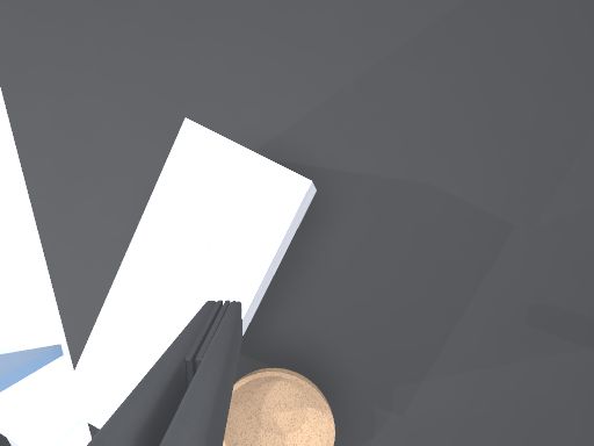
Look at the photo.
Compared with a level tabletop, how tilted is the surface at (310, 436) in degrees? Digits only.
37
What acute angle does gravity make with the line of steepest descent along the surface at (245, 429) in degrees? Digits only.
52
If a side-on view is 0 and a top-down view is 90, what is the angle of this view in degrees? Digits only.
83
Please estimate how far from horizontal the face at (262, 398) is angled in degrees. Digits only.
0
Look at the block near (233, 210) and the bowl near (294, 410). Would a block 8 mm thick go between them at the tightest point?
yes
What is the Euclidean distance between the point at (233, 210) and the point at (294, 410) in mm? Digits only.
236
